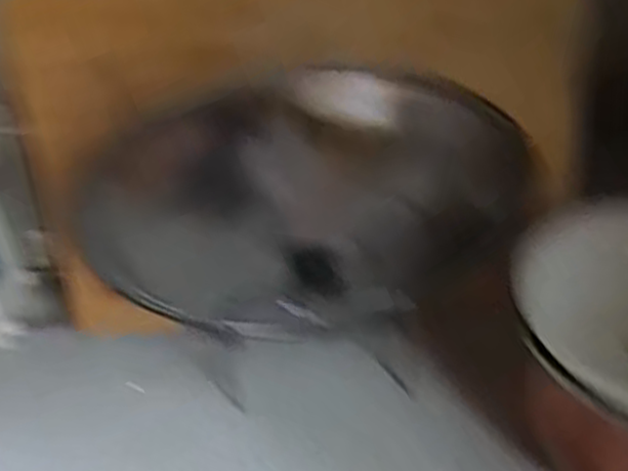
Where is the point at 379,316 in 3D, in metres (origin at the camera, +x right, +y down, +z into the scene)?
(0.058, 0.072, 0.712)

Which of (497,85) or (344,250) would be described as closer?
(344,250)

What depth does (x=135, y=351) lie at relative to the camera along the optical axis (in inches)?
29.68

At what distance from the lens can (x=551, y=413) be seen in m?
0.63

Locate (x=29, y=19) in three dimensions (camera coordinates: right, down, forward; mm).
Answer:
(-218, -165, 602)

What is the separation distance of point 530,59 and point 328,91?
26.1cm

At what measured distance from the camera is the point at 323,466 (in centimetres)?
66.3

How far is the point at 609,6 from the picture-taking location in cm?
73.7

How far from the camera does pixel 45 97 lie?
25.19 inches

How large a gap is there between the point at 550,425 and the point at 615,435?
0.05 metres

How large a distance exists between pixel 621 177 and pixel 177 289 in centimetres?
44.0

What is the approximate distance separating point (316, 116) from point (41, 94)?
27.4 cm

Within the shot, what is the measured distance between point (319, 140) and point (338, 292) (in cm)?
16.2

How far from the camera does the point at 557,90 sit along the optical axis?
66.5 cm

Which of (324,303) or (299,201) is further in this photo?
(324,303)

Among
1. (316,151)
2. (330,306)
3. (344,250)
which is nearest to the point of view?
(316,151)

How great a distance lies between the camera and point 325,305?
640mm

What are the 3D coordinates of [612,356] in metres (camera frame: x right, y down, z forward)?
(0.227, 0.092, 0.619)

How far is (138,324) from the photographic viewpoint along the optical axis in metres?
0.77

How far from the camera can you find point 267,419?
27.15 inches

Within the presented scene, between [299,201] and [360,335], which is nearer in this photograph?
[299,201]

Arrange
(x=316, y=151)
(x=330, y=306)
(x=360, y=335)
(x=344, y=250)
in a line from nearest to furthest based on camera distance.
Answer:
1. (x=316, y=151)
2. (x=344, y=250)
3. (x=330, y=306)
4. (x=360, y=335)
